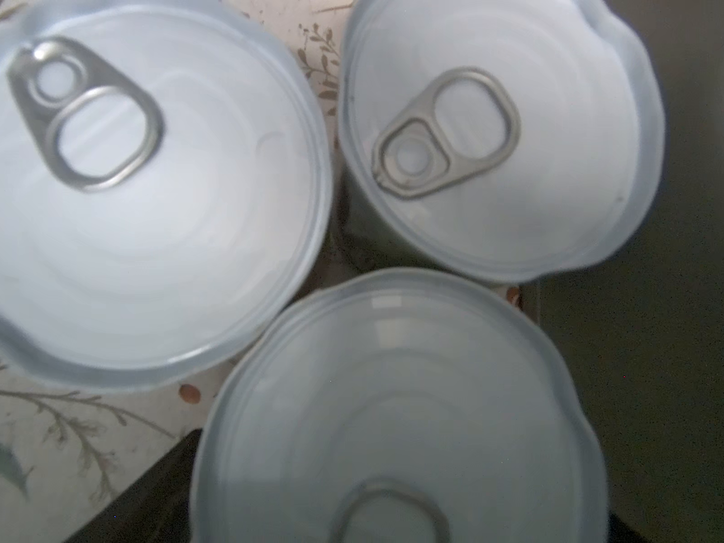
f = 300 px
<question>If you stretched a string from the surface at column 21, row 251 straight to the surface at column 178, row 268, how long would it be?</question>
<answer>2.8 cm.</answer>
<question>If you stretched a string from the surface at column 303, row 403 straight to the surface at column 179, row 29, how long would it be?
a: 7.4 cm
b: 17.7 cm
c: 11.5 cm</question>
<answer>a: 7.4 cm</answer>
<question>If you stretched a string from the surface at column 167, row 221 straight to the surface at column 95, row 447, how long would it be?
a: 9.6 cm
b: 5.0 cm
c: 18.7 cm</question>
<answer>a: 9.6 cm</answer>
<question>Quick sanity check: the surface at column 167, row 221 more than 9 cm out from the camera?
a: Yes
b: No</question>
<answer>b: No</answer>
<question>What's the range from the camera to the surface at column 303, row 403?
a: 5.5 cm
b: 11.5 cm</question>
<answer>a: 5.5 cm</answer>
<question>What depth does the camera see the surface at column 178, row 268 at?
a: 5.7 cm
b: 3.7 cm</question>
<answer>a: 5.7 cm</answer>
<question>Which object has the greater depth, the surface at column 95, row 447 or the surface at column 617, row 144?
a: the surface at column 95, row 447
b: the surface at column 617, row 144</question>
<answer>a: the surface at column 95, row 447</answer>
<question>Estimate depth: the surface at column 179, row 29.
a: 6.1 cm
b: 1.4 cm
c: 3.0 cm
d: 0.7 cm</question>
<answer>a: 6.1 cm</answer>
